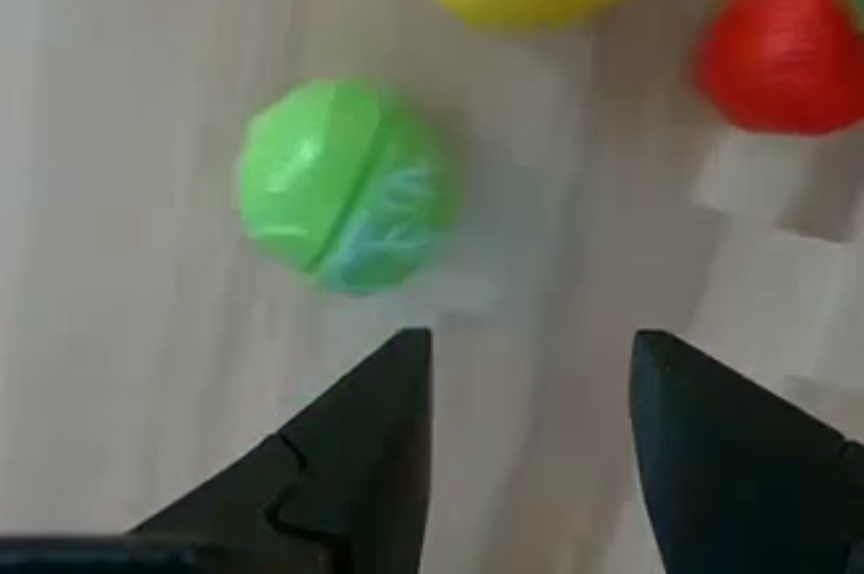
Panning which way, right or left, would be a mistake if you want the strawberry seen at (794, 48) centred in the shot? left
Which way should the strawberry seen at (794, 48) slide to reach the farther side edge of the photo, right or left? left
